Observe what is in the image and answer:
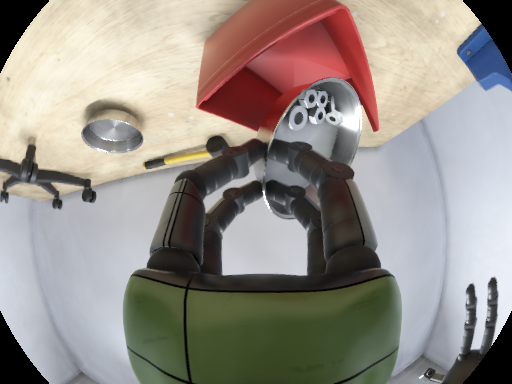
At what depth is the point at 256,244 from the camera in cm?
56.5

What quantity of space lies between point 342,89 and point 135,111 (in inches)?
13.95

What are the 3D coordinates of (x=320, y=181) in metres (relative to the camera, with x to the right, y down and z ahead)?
(0.033, -0.005, 0.083)

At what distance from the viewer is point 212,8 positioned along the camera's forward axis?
0.11 m

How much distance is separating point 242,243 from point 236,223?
0.07m

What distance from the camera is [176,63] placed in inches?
7.16

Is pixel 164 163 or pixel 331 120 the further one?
pixel 164 163

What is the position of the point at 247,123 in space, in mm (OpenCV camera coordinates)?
(-10, -81, 191)

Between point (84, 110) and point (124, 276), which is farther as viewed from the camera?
point (124, 276)

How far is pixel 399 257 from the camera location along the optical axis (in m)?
0.56

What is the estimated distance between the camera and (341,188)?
0.07m

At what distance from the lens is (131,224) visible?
558 millimetres

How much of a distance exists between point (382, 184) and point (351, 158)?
0.61 meters

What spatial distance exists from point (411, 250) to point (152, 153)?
3.913 feet

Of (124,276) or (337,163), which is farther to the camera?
(124,276)

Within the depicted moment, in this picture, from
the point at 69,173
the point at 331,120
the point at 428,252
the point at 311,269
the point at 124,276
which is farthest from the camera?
the point at 428,252

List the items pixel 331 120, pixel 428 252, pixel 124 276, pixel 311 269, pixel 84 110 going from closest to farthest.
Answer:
1. pixel 311 269
2. pixel 331 120
3. pixel 84 110
4. pixel 124 276
5. pixel 428 252

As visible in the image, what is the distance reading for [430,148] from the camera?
677 millimetres

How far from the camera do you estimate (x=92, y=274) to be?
1.643ft

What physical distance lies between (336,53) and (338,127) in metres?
0.14

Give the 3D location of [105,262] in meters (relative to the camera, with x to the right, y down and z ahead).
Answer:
(-0.700, 0.328, 0.520)

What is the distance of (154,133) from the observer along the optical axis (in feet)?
1.15

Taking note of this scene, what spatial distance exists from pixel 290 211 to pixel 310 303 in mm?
99
